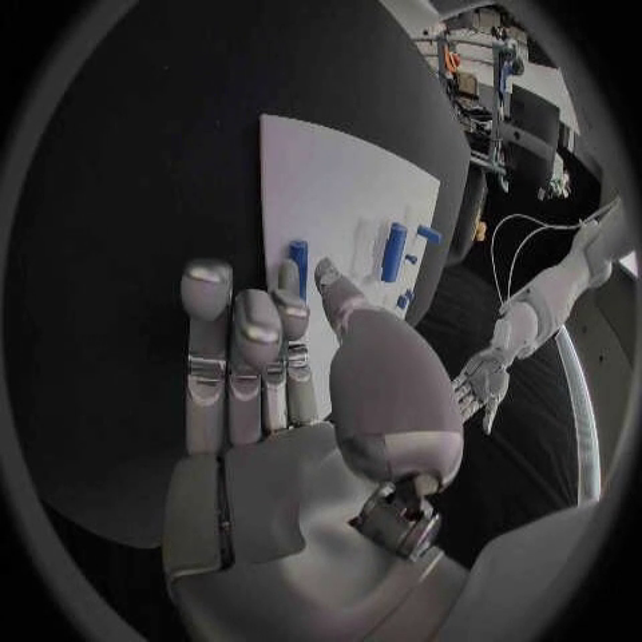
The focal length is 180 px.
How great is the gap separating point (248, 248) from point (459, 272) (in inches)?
113.45

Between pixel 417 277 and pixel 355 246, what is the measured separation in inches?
12.77

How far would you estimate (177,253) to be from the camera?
0.311ft

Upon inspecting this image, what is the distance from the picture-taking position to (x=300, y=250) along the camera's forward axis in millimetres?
129

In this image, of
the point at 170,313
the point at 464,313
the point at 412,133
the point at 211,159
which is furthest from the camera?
the point at 464,313

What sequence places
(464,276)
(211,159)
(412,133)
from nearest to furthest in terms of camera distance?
(211,159), (412,133), (464,276)

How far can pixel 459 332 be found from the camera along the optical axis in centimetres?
126.5

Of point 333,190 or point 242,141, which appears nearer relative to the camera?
point 242,141

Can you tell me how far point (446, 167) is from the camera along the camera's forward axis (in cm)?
29.1

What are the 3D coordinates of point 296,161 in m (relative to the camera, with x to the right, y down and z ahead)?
(-0.014, -0.095, 0.114)

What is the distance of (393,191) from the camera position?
7.84 inches

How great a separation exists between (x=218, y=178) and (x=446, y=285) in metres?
2.277

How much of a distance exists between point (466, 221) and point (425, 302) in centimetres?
96.0

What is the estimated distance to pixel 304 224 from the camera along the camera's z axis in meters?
0.142

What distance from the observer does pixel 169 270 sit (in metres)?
0.096

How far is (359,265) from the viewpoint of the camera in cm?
21.2

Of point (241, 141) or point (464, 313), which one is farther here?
point (464, 313)

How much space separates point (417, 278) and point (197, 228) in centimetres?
48.4

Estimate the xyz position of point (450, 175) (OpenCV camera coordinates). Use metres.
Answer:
(0.342, -0.294, 0.326)

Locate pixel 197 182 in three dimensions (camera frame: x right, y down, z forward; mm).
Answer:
(-73, -68, 84)

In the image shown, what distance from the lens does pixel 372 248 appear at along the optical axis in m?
0.216

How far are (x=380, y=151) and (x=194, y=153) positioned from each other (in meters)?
0.180

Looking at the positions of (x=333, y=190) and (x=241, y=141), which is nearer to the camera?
(x=241, y=141)
